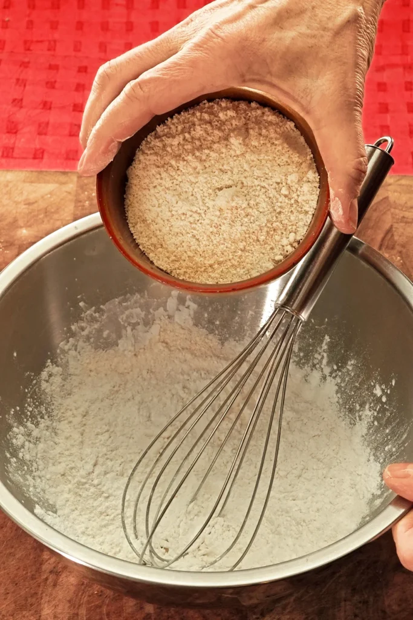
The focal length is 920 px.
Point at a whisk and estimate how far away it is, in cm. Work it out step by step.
Location: (233, 428)
Edge pixels: (158, 564), (387, 139)
Size in pixels = √((387 − 158)² + (564 − 139)²) = 483 px
True size ≈ 27.7 cm
Distance from the camera = focal length × true size / size in pixels = 920 × 27.7 / 483 = 52.8 cm
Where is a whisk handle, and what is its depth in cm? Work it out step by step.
Location: (333, 238)
Edge pixels: (291, 310), (392, 140)
Size in pixels = √((392 − 291)² + (310 − 140)²) = 198 px
True size ≈ 10.7 cm
Distance from the camera = focal length × true size / size in pixels = 920 × 10.7 / 198 = 49.7 cm
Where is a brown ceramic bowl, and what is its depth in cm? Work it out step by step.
Location: (119, 181)
Edge pixels: (100, 211), (327, 181)
Size in pixels = √((327 − 100)² + (211 − 181)²) = 229 px
True size ≈ 11.3 cm
Distance from the camera = focal length × true size / size in pixels = 920 × 11.3 / 229 = 45.4 cm
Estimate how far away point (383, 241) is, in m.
0.609
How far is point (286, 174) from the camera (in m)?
0.454
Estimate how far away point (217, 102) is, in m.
0.467
